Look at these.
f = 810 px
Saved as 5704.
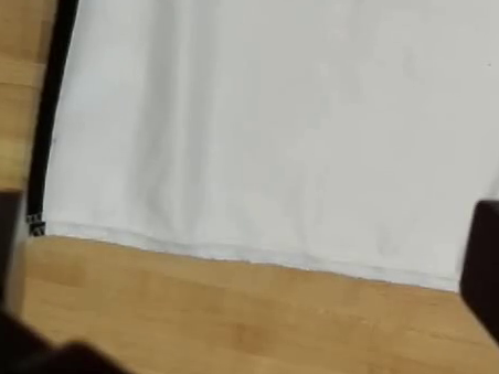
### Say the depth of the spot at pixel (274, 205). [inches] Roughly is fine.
20

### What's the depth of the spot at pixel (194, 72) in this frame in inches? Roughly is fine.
18

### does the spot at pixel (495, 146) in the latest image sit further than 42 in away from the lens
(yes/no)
no

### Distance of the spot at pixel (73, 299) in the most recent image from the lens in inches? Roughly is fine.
21

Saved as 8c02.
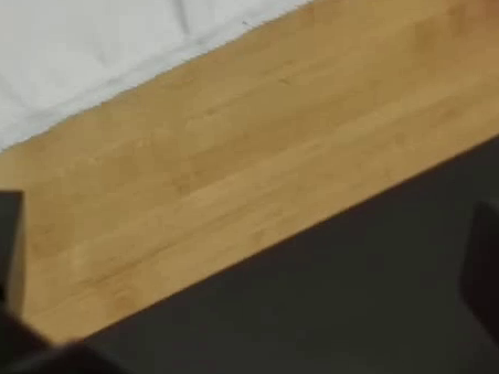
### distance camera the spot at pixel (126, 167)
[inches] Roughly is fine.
18

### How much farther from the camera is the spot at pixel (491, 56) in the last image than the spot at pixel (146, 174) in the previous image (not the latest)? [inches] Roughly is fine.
4

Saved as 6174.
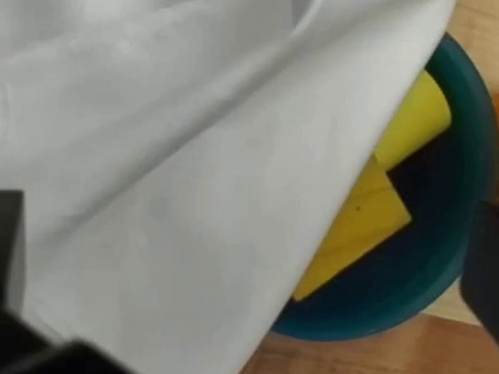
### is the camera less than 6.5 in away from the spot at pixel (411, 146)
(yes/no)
no

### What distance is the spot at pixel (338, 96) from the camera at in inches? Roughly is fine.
10

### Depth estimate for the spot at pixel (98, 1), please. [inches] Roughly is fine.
11

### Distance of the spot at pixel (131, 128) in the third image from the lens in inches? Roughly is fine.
10

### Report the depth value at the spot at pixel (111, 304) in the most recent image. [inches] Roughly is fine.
11

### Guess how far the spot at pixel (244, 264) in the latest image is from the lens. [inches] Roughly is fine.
10

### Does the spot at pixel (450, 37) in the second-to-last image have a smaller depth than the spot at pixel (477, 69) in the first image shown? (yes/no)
no

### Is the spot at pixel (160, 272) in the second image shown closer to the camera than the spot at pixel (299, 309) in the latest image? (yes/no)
no

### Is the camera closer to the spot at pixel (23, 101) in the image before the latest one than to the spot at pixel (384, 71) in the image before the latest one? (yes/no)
yes

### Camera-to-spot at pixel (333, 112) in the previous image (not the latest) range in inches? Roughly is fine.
21

